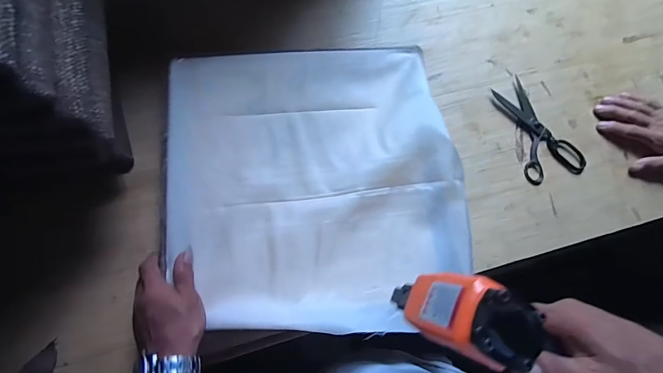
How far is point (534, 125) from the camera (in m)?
0.565
